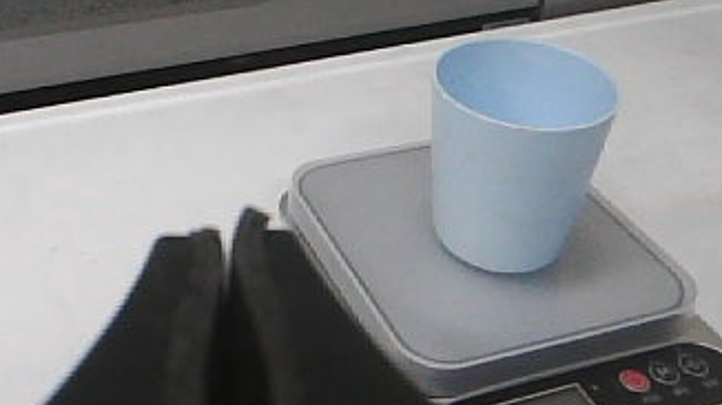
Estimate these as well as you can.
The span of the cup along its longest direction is 101 millimetres.
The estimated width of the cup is 67 millimetres.
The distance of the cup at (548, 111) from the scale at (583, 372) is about 111 millimetres.
